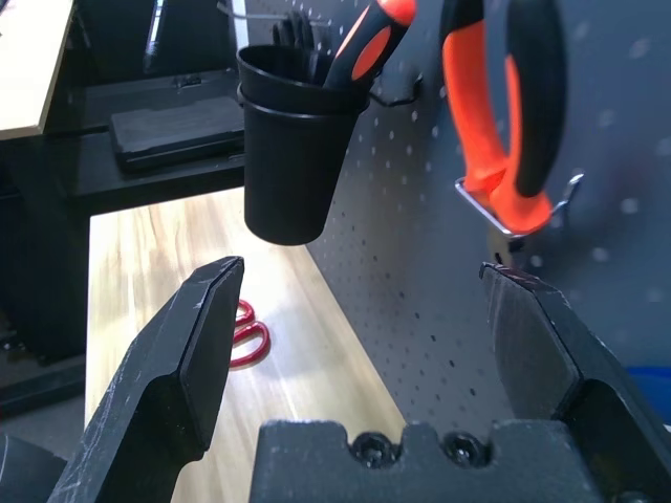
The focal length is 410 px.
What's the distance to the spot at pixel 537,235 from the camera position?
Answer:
20.1 cm.
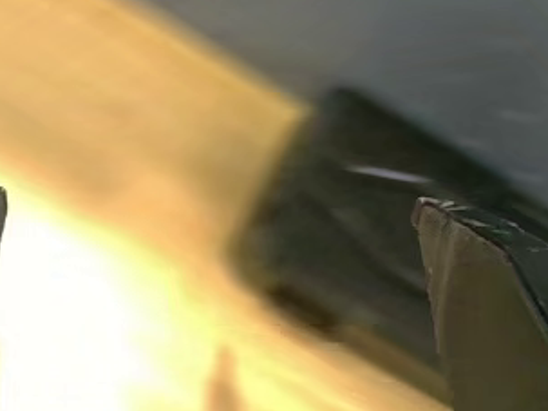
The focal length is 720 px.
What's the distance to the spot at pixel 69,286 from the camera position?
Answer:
24.0 cm.
